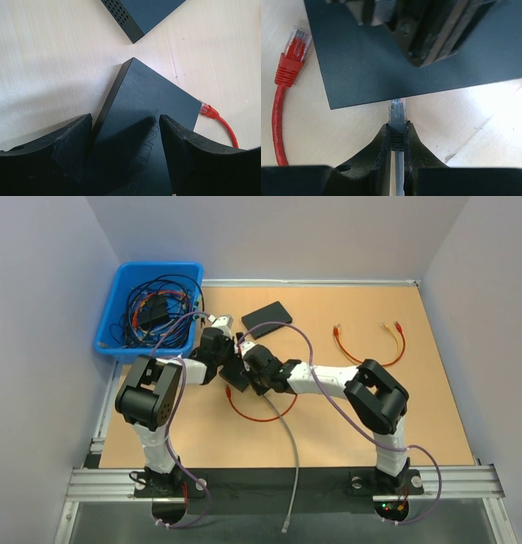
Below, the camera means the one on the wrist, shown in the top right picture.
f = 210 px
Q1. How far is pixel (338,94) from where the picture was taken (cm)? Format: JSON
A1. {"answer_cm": 15}

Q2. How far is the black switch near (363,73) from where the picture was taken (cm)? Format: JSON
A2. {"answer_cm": 14}

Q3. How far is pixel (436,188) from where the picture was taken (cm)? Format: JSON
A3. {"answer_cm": 3}

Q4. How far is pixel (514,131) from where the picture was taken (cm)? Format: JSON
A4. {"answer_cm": 16}

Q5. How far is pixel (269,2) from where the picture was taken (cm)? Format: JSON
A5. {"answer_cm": 15}

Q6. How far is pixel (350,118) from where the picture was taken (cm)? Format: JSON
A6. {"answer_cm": 16}

